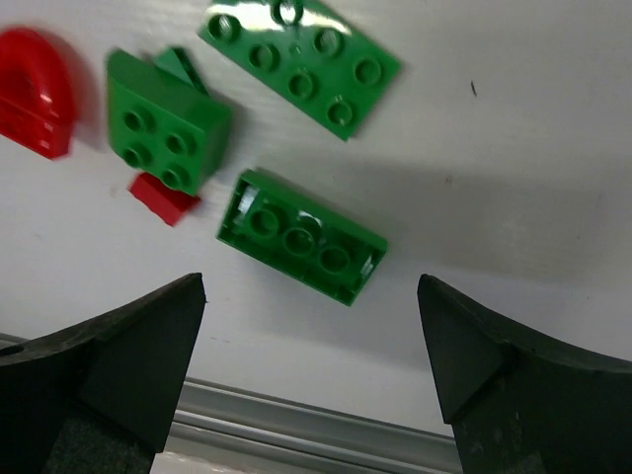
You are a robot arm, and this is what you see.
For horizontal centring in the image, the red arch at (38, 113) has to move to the right.
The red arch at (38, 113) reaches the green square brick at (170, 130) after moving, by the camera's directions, 6 cm right, 1 cm down and 2 cm back.
